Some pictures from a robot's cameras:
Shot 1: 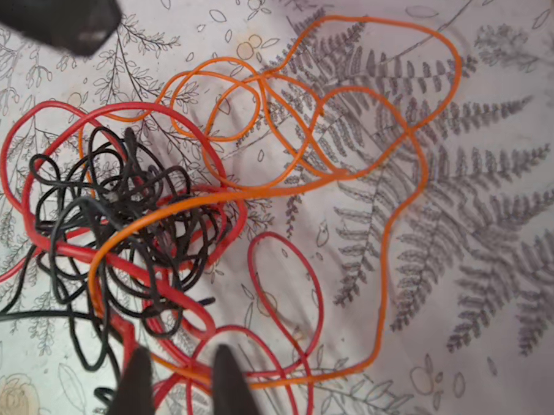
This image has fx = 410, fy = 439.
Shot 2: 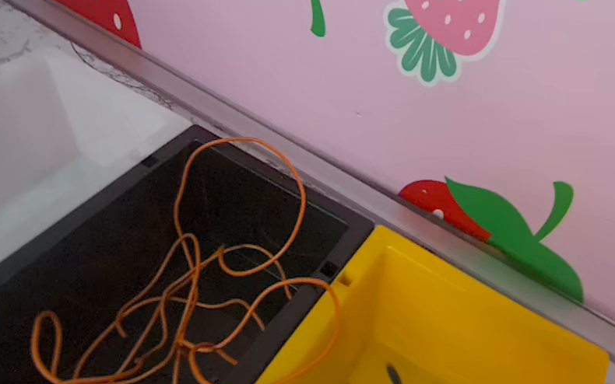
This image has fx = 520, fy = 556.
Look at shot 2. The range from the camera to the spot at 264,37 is 40.9 cm.
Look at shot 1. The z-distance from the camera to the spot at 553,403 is 16.5 cm.
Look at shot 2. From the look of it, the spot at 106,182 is 28.3 cm from the camera.
